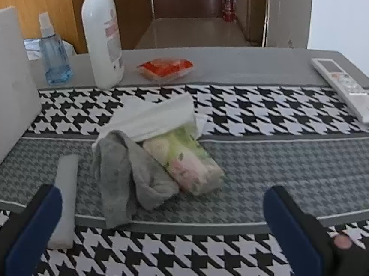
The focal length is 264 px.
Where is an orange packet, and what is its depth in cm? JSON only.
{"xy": [166, 69], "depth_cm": 39.1}
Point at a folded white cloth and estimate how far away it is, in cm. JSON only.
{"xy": [157, 114], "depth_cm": 25.4}
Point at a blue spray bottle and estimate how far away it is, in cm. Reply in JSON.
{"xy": [53, 56], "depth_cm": 41.5}
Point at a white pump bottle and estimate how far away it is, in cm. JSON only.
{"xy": [102, 37], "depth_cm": 35.8}
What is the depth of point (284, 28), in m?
1.507
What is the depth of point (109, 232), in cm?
19.6
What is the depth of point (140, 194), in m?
0.197
